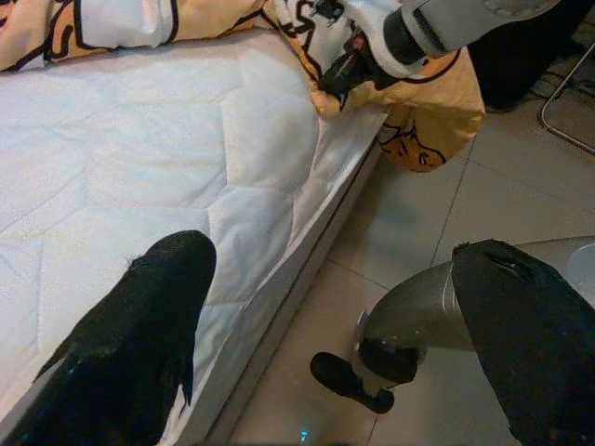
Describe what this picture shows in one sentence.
A robot's gripper with dark-covered fingers is beside a bed with a white quilted surface, while a robot arm at the top holds a patterned orange and white cloth.

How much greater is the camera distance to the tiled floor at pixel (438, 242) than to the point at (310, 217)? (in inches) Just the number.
23

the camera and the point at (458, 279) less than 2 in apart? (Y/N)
N

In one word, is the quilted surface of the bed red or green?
White

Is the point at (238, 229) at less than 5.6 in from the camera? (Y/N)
N

